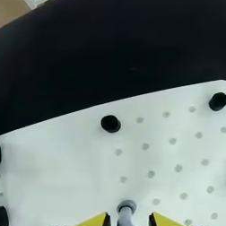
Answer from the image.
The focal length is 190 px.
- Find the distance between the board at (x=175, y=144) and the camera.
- ~12.6 centimetres
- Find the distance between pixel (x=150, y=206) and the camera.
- ~11.7 centimetres
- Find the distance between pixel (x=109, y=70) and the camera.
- ~16.3 centimetres
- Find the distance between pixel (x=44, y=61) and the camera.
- ~18.8 centimetres
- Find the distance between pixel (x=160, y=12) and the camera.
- ~17.2 centimetres
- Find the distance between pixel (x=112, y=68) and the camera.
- ~16.3 centimetres
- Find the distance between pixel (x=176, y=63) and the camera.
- ~15.0 centimetres
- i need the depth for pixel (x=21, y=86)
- ~18.7 centimetres
